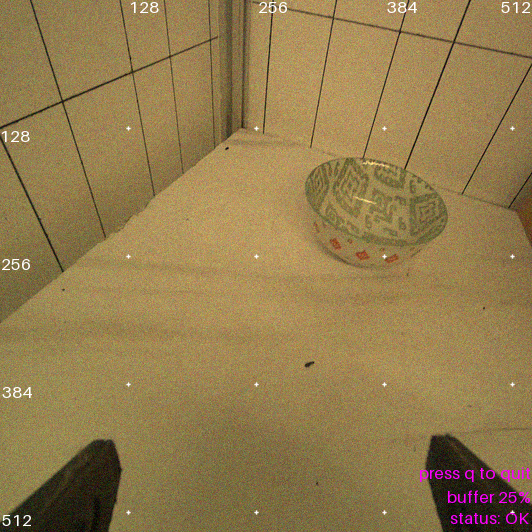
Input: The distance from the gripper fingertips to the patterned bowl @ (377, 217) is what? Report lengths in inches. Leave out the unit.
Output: 10.3
